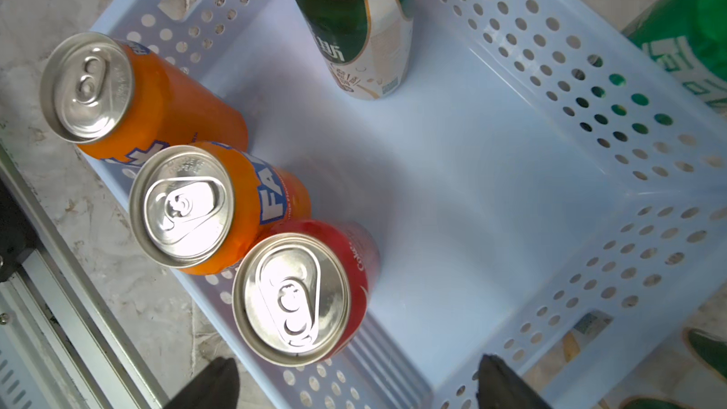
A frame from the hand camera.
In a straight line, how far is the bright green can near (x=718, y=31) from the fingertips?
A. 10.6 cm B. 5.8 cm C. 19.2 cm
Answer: C
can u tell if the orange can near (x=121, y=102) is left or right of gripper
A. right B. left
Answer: B
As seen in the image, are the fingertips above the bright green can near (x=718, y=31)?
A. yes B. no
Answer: B
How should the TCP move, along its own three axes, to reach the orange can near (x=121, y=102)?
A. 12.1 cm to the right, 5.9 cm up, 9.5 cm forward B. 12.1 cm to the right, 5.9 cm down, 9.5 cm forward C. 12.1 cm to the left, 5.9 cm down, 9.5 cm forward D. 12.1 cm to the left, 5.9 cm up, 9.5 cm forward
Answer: D
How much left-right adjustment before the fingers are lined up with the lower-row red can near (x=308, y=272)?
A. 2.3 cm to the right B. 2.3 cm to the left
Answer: B
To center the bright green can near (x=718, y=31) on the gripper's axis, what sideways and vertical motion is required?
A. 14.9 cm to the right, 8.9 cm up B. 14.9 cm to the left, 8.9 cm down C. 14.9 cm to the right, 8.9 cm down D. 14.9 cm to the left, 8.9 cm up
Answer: A
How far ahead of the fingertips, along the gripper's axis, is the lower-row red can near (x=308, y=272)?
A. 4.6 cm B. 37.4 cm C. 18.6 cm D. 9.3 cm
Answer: A
